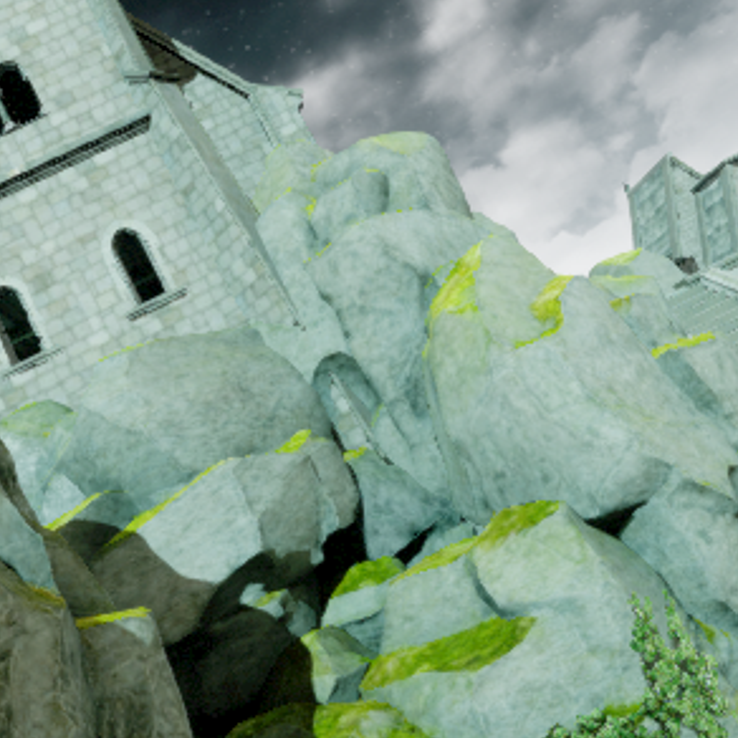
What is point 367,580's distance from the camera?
14505mm

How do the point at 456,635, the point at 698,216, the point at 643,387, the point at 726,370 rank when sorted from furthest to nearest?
the point at 698,216, the point at 726,370, the point at 643,387, the point at 456,635

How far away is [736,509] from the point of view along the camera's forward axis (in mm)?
12174

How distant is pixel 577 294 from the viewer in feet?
44.7

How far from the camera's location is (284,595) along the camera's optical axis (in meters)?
13.3

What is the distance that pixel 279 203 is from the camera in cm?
1766

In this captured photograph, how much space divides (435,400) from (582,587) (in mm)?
4270

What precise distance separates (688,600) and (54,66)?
689 inches

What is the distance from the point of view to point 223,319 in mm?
18012

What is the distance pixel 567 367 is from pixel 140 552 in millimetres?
7283

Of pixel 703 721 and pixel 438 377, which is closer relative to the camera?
pixel 703 721

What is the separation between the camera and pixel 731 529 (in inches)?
479

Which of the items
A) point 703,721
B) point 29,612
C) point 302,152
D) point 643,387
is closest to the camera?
point 29,612

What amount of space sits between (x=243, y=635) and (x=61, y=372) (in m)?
7.77

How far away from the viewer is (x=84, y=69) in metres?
19.0

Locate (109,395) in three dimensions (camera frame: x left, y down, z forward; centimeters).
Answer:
(467, 48, 1395)

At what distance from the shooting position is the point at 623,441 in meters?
11.9

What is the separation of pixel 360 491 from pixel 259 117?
38.7 feet

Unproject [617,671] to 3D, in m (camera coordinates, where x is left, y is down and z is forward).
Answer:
(-3.13, 3.90, 10.81)

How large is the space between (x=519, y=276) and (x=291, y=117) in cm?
1072

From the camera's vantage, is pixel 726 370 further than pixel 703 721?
Yes

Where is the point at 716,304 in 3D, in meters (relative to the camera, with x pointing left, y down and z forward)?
(-8.90, -1.66, 22.46)

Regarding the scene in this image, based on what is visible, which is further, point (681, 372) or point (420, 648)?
point (681, 372)
